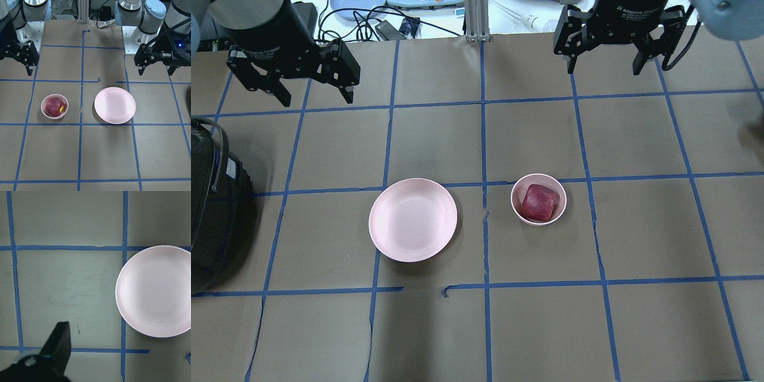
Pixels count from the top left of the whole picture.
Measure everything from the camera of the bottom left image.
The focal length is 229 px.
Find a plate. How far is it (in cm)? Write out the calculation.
Position in the image: (163, 291)
Edge pixels: (163, 245), (163, 337)
Size in pixels = 337 − 245 = 92 px
Physical size ≈ 20.0 cm
Distance = focal length × physical size ÷ size in pixels = 229 × 20.0 ÷ 92 = 49.8 cm
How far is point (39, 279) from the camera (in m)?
0.504
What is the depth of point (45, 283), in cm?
50.6
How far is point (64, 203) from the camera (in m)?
0.471
